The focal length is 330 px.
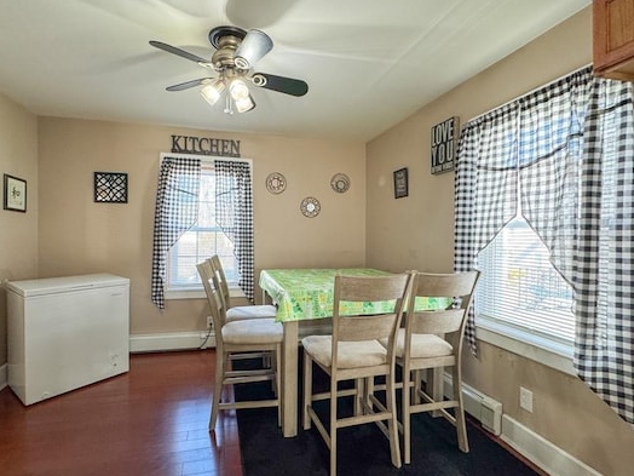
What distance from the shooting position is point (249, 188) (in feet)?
11.9

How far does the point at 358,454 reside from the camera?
1.84m

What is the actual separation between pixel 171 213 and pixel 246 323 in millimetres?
1760

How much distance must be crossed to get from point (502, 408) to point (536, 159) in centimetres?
149

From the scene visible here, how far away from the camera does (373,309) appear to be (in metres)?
2.04

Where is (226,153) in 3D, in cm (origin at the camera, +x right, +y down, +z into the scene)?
(-100, -93, 360)

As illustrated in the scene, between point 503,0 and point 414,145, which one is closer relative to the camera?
point 503,0

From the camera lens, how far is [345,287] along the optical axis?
5.20 ft

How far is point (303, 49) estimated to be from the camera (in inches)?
79.7

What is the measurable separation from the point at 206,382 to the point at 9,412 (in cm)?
131

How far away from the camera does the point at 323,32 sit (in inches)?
73.2

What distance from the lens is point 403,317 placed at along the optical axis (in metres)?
2.38

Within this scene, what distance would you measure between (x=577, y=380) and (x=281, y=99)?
269cm

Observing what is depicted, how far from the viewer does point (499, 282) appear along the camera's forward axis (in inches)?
87.2

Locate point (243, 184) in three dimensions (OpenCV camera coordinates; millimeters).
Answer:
(-817, -583, 3612)

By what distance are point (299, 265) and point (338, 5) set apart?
106 inches

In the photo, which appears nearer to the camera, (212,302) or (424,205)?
(212,302)

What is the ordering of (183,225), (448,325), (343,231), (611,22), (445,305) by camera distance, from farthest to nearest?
(343,231) > (183,225) > (445,305) > (448,325) > (611,22)

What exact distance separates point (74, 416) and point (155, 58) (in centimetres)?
243

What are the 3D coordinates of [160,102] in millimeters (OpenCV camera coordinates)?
(-1356, -1163, 2812)

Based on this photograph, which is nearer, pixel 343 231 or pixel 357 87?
pixel 357 87

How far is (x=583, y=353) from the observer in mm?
1534

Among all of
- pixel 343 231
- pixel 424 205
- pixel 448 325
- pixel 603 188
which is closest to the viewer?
pixel 603 188
